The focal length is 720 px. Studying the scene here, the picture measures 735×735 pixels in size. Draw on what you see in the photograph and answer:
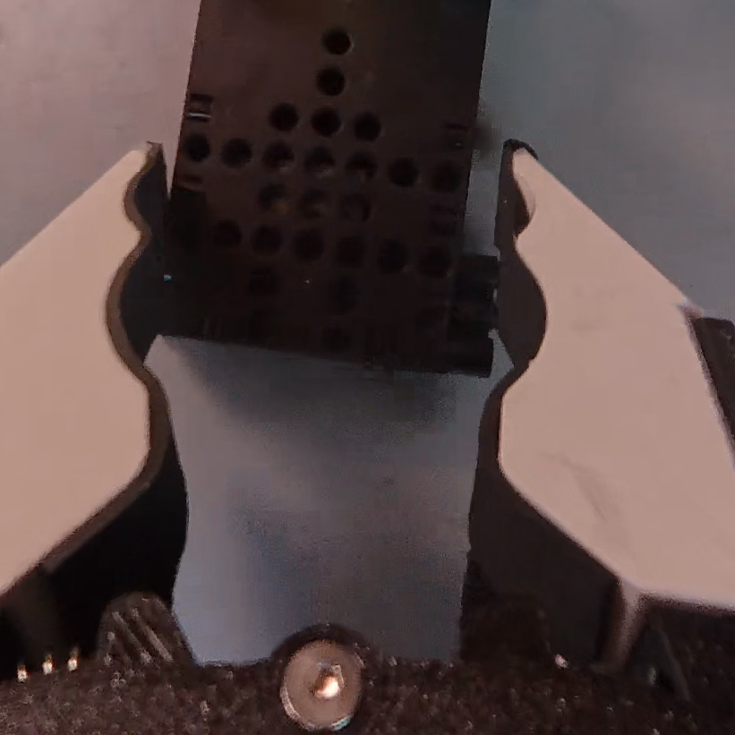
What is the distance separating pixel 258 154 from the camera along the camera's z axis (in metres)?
0.132

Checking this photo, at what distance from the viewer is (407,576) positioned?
0.164 metres

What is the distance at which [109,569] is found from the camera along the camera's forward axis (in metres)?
0.071

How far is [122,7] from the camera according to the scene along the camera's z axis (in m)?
0.153

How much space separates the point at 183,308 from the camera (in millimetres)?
135

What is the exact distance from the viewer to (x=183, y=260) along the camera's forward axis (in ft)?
0.440

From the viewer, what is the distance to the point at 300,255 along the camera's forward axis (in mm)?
135
